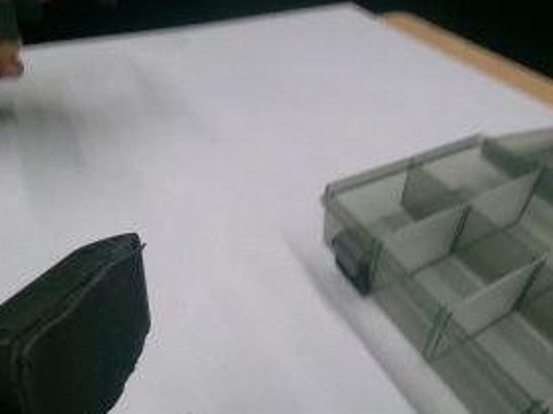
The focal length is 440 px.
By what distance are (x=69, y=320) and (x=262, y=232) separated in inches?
8.46

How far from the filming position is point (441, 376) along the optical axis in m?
0.196

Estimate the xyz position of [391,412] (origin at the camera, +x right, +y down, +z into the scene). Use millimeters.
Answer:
(50, 91, 186)

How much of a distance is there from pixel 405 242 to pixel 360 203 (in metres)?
0.049

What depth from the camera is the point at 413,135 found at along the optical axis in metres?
0.368

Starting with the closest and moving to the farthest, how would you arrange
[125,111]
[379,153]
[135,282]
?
1. [135,282]
2. [379,153]
3. [125,111]

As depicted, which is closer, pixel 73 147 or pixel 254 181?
pixel 254 181

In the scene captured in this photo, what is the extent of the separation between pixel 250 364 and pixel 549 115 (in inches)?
14.42

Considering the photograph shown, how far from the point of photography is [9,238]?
27.7cm

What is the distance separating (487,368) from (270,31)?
0.506 metres

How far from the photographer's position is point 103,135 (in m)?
0.368

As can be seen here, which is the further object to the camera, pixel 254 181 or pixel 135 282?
pixel 254 181

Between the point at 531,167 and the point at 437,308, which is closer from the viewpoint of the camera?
the point at 437,308

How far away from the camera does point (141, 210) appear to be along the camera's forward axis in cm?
29.5

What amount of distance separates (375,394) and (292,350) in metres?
0.044

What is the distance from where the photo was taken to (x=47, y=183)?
318 millimetres

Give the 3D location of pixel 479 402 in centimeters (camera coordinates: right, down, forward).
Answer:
(8.5, 8.2, 17.4)

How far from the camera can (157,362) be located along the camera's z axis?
0.684 ft

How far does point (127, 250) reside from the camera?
83 mm

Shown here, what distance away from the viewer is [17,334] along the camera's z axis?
0.057m

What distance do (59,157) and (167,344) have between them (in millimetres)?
198

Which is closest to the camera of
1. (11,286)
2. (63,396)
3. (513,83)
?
(63,396)

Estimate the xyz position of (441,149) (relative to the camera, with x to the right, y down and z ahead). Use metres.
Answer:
(0.107, -0.037, 0.276)
